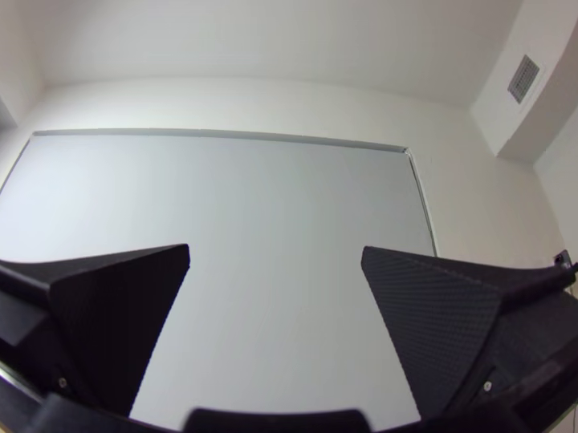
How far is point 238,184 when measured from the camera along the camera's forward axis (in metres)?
0.912

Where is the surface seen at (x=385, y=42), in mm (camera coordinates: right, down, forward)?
(441, -749, 985)

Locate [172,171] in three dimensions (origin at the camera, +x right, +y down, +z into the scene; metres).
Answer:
(-0.412, -0.155, 0.911)

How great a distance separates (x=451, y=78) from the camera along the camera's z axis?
1110 millimetres

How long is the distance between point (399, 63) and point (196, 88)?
3.184 feet

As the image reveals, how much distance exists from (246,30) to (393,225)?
97.2cm

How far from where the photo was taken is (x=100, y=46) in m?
0.934

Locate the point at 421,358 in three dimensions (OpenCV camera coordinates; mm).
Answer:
(40, 44, 68)

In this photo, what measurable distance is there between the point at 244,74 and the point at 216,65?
0.144 m

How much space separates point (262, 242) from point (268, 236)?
0.027 meters

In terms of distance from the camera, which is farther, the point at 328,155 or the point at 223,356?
the point at 328,155

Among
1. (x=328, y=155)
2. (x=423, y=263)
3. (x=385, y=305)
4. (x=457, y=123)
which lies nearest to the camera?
(x=423, y=263)

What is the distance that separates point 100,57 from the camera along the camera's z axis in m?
0.992

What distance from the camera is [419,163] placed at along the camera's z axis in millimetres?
1041

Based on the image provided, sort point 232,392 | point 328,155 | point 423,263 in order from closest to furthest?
point 423,263
point 232,392
point 328,155

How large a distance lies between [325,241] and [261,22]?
0.901 meters

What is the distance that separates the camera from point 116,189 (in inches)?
33.31

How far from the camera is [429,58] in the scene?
1024 millimetres

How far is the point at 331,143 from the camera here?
104.8 centimetres

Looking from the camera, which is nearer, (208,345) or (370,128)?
(208,345)

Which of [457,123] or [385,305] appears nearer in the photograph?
[385,305]

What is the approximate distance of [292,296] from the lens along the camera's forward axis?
29.53 inches

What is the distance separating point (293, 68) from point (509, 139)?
115.6cm
